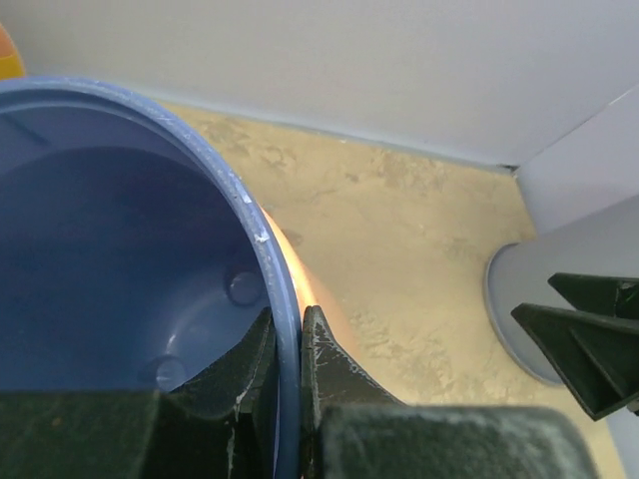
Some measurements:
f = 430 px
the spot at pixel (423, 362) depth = 57.6 cm
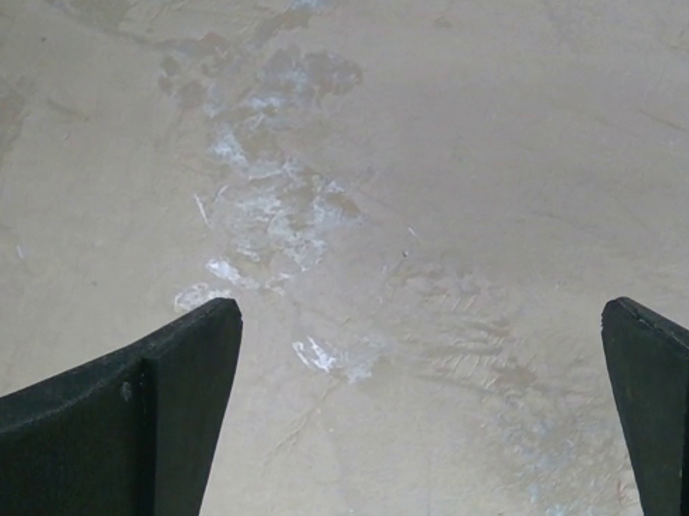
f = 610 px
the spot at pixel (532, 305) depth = 30.7 cm
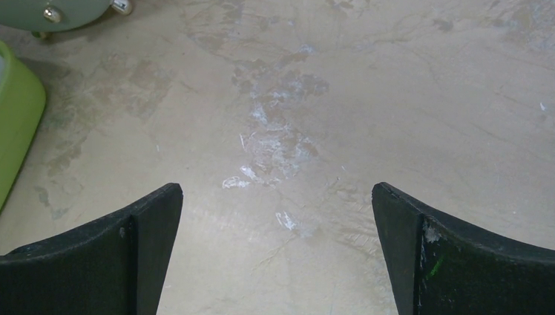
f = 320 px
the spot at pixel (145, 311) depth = 10.9 cm
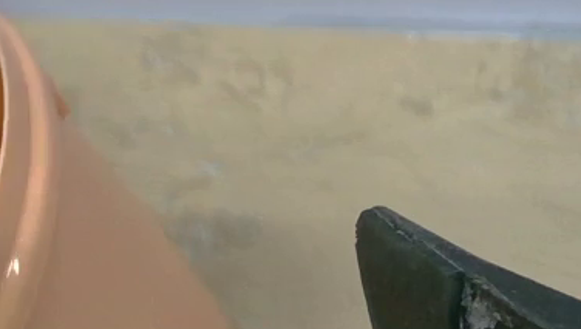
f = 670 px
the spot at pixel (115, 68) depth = 53.9 cm
